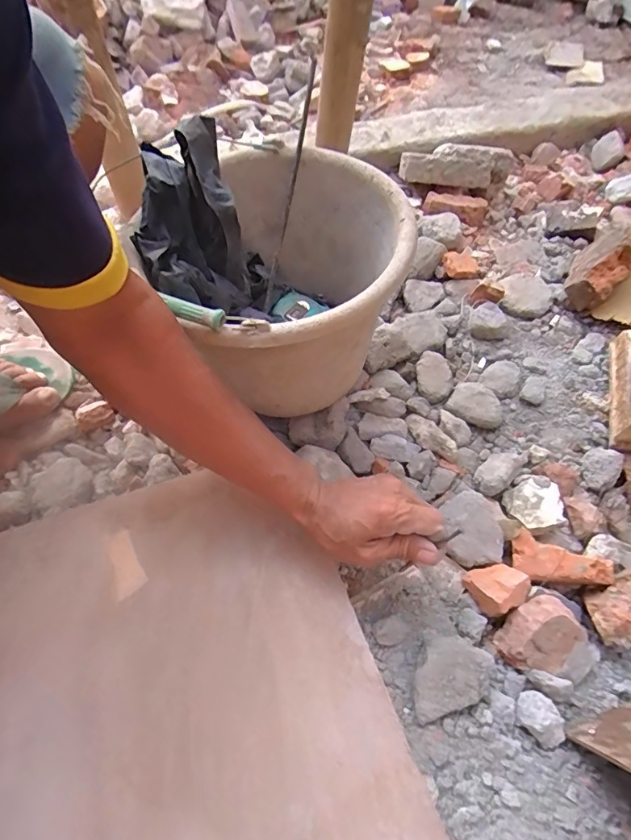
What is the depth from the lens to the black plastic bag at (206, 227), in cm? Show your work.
Opposite edges: (177, 126), (240, 313)
True span across the view ≈ 18.4 cm
Span in the image = √((240 − 177)² + (313 − 126)²) = 197 px
Focal length ≈ 470 px
Depth = focal length × true span ÷ span in the image = 470 × 18.4 ÷ 197 = 43.9 cm
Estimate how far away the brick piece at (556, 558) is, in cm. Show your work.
Opposite edges: (511, 544), (613, 582)
True span across the view ≈ 11.0 cm
Span in the image = √((613 − 511)² + (582 − 544)²) = 109 px
Depth = focal length × true span ÷ span in the image = 470 × 11.0 ÷ 109 = 47.4 cm
